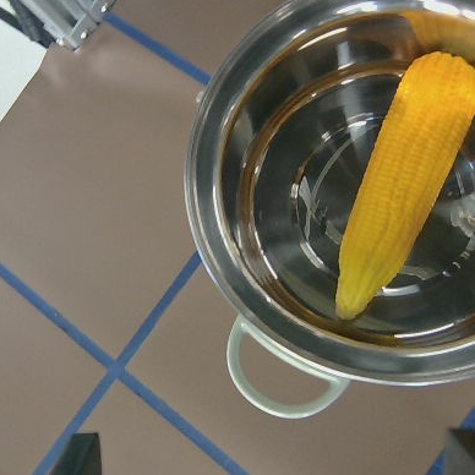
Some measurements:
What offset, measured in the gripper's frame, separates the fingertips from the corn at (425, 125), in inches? 4.5 to the right, 4.3 up and 8.1 forward
